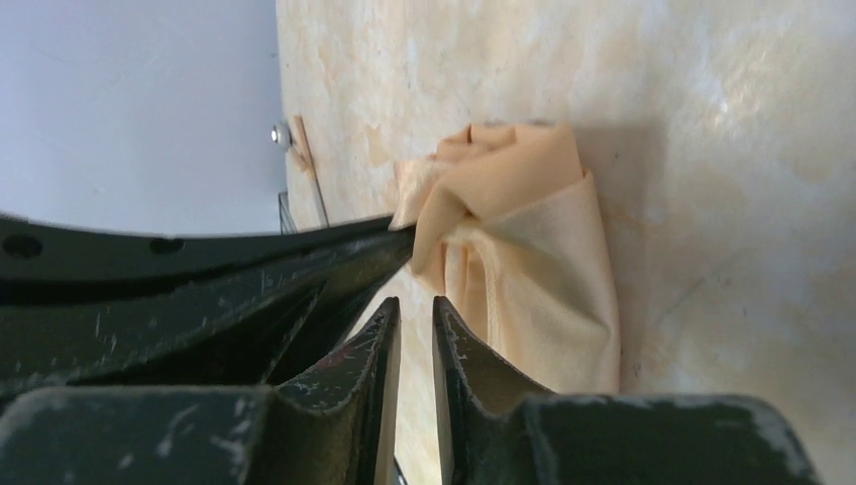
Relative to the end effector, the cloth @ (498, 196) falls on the right.
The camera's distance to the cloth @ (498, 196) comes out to 118 mm.
